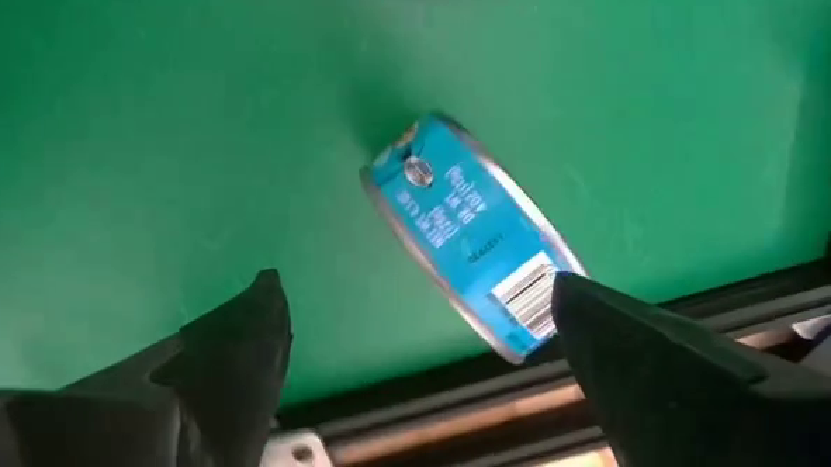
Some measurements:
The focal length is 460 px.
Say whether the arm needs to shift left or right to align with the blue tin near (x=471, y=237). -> right
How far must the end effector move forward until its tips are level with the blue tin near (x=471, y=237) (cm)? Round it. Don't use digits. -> two centimetres
